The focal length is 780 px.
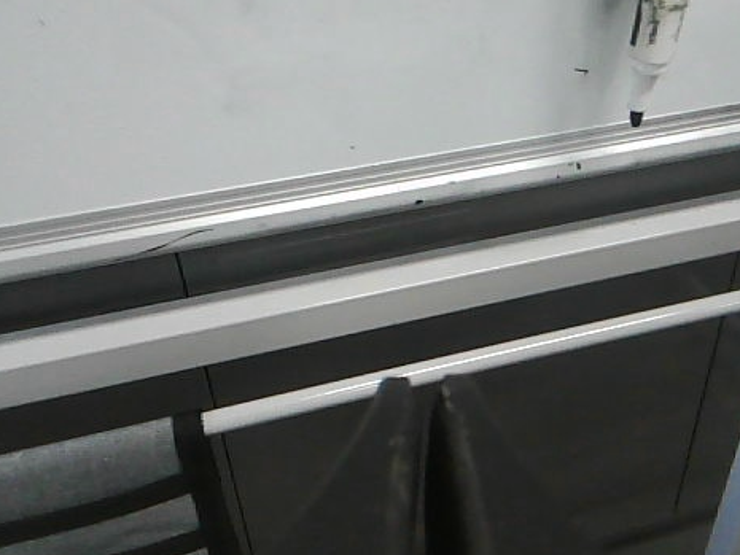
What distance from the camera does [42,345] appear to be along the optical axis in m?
0.296

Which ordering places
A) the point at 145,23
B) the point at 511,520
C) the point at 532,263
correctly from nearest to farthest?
the point at 511,520
the point at 145,23
the point at 532,263

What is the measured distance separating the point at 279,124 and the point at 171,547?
0.213 meters

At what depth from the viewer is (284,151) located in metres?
0.266

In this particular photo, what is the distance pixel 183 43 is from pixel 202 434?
0.564 ft

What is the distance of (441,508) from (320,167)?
19.0 cm

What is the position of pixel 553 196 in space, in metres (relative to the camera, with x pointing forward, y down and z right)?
(0.306, -0.032, 0.073)

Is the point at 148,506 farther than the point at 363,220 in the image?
Yes

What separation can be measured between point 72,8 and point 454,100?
0.399 ft

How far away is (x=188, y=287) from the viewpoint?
0.301 metres

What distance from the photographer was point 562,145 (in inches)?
11.32

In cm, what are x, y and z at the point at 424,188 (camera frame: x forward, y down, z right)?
(28.0, -3.2, 1.9)

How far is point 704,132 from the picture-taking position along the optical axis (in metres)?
0.297

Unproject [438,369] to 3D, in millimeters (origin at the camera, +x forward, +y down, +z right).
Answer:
(351, 41, 30)

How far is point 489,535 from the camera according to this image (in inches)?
2.99

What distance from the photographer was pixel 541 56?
264 millimetres

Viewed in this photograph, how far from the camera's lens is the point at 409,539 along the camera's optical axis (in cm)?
7.6

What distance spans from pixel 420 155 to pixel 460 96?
0.026 m

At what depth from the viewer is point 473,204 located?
11.72 inches

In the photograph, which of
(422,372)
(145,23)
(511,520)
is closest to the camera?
(511,520)

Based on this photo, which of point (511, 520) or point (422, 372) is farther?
point (422, 372)

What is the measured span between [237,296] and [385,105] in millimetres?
96

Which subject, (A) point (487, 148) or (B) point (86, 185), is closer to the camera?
(B) point (86, 185)
